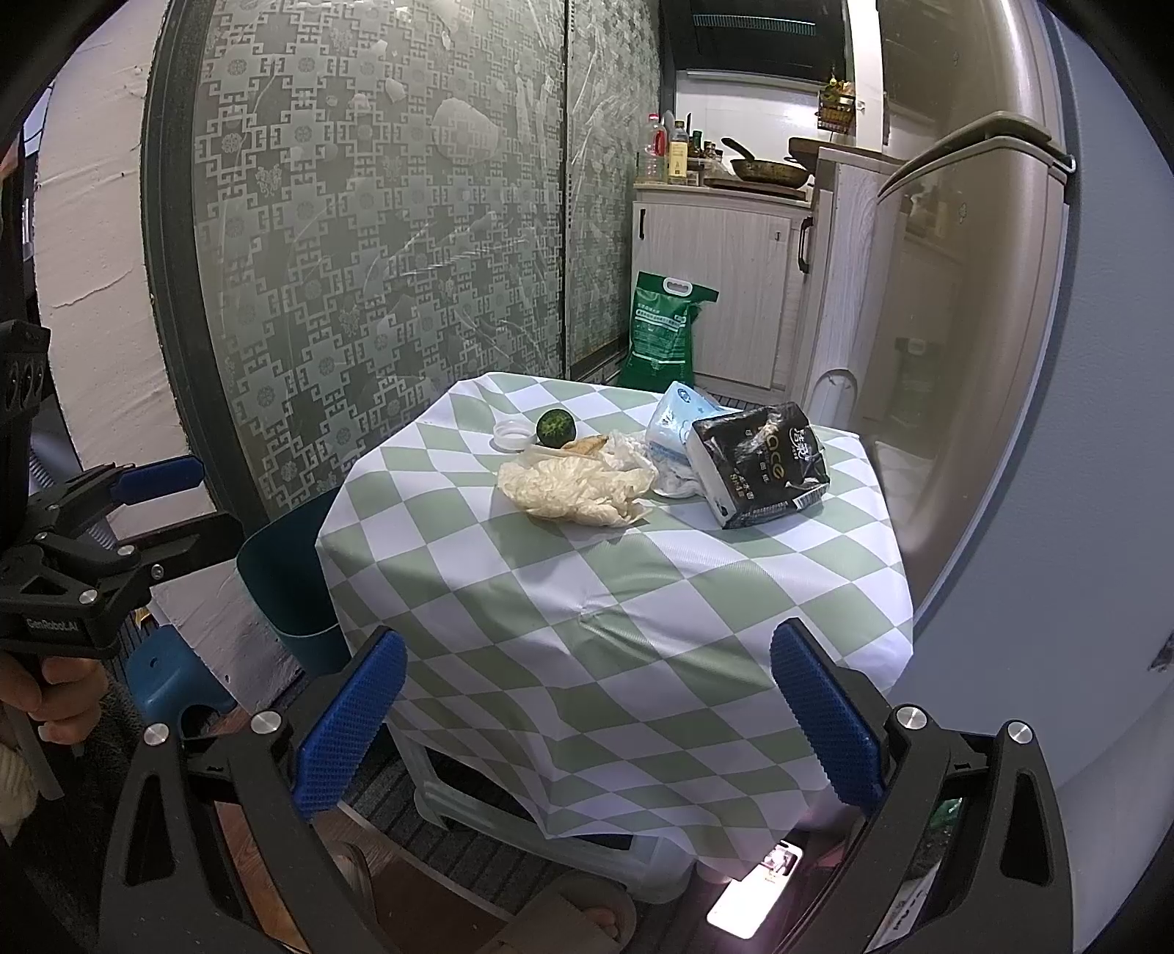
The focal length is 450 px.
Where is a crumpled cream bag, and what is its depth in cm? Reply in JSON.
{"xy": [573, 485], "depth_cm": 20.2}
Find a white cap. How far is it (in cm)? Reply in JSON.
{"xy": [512, 435], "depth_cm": 31.6}
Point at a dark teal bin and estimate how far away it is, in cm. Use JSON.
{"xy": [287, 573], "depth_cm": 49.3}
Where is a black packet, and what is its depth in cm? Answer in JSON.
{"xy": [760, 464], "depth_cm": 21.4}
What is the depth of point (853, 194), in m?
0.40
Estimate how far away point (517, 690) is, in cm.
20.3
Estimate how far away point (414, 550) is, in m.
0.21
